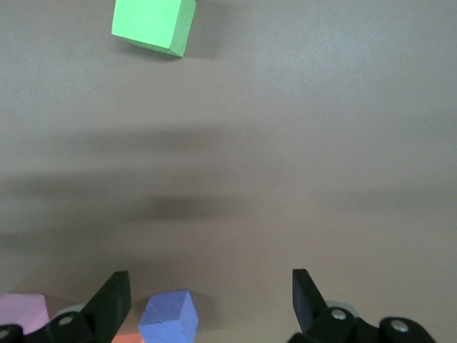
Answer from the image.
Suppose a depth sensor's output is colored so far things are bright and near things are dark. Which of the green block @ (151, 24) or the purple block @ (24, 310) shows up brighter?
the purple block
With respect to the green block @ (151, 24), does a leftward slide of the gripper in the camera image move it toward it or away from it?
toward it
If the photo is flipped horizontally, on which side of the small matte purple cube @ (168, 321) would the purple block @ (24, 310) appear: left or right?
right
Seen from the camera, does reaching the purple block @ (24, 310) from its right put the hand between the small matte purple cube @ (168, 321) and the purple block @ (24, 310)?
yes
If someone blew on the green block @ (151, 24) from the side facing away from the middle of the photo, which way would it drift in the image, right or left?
right
